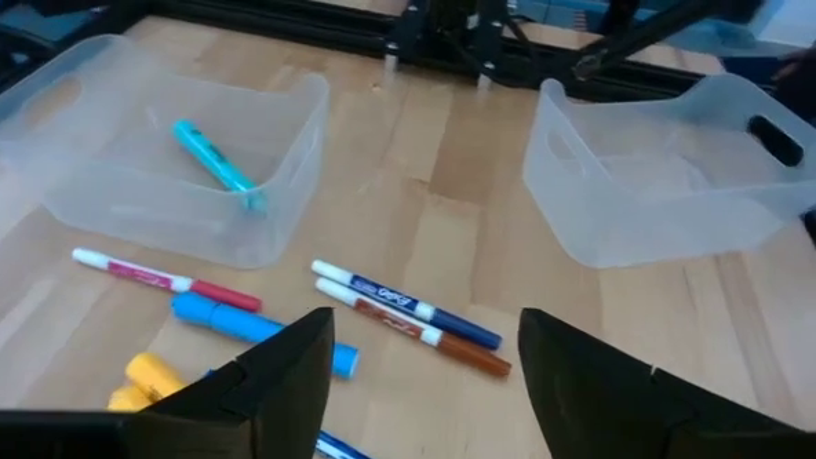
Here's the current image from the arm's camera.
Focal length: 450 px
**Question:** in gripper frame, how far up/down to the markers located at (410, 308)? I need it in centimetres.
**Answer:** The gripper should go 7.7 cm down.

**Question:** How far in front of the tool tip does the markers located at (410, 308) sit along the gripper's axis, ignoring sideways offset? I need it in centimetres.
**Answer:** It's 16.4 cm.

